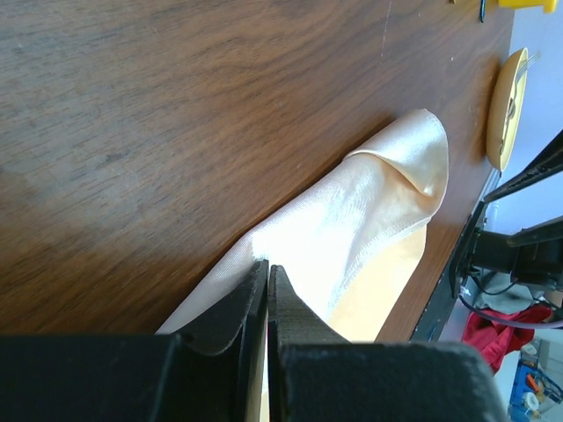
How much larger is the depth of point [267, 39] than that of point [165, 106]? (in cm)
2.8
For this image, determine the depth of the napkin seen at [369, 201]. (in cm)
20.8
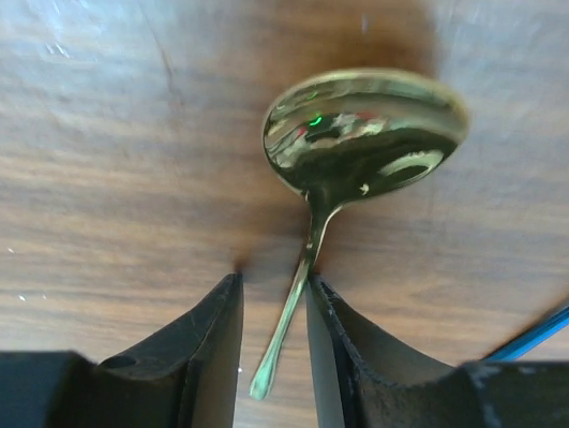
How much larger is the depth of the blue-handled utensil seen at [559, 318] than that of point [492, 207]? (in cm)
3.1
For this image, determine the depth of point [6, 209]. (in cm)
13.6
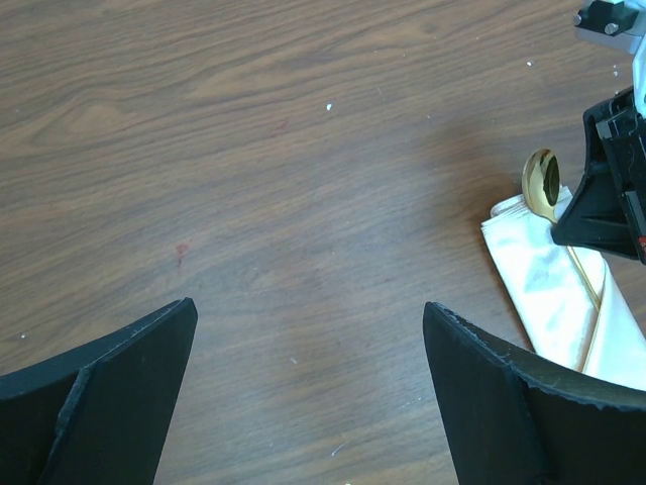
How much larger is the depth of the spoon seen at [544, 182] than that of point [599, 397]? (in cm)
23.4
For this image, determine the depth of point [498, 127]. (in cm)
34.8
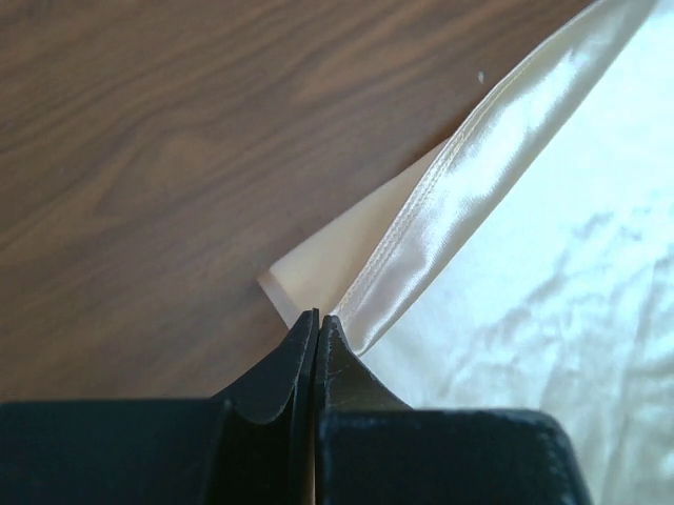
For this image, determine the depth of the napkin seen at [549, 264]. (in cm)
26.7
